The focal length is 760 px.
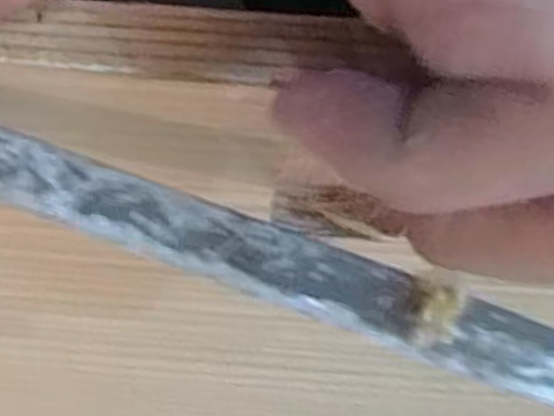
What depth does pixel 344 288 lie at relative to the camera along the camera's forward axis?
0.106 m

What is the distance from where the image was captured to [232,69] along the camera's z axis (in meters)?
0.120

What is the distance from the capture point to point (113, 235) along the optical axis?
0.103 m

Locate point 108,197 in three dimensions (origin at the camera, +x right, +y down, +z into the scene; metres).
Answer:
(-0.024, -0.002, 0.104)

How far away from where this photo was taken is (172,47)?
0.121m

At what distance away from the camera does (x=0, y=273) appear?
0.512ft

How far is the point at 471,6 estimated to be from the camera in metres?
0.079

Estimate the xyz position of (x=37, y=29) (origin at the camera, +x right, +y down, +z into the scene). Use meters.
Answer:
(-0.039, -0.029, 0.118)

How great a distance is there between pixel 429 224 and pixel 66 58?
0.059 m

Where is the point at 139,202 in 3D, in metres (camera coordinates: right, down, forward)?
(-0.020, -0.001, 0.105)

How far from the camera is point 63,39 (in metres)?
0.118

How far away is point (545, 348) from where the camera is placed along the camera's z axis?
108mm

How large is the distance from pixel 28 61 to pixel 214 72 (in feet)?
0.097

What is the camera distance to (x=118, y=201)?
104 millimetres

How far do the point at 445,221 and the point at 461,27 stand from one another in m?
0.028
